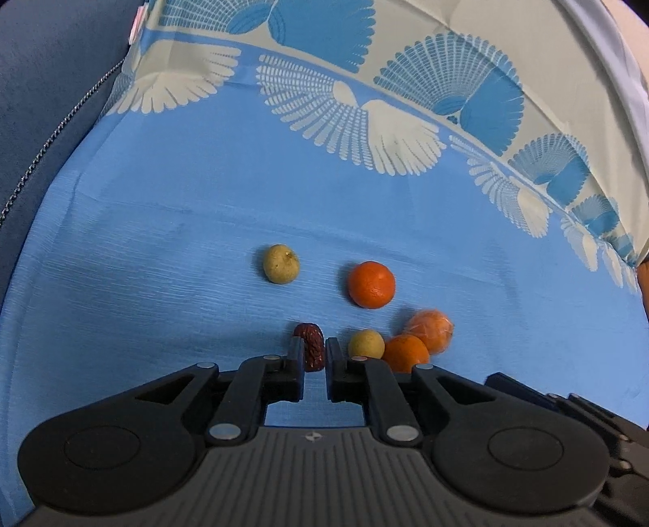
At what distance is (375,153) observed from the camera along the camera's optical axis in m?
0.328

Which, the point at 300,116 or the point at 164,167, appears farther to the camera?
the point at 300,116

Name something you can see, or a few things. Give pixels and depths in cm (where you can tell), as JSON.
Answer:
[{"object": "dark red date", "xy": [310, 343]}, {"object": "blue cloth", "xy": [162, 284], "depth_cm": 18.5}]

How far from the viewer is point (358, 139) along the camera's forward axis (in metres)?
0.327

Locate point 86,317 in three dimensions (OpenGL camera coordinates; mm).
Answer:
(-149, -30, -152)

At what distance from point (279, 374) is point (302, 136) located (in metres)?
0.267

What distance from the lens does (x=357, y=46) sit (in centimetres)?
30.5

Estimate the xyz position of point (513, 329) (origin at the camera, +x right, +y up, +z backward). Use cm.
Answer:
(22.6, -6.7, -28.7)

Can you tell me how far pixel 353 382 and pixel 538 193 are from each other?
0.627 metres

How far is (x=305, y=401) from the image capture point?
18.6 centimetres

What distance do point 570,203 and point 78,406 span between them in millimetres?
913

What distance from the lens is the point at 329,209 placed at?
0.876 ft

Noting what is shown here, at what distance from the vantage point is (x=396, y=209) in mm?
298

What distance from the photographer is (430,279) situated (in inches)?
10.77

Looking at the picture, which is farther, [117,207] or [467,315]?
[467,315]

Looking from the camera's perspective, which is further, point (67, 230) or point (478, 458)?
point (67, 230)

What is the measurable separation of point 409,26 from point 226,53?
236 millimetres

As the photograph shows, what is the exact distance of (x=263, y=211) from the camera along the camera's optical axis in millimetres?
241
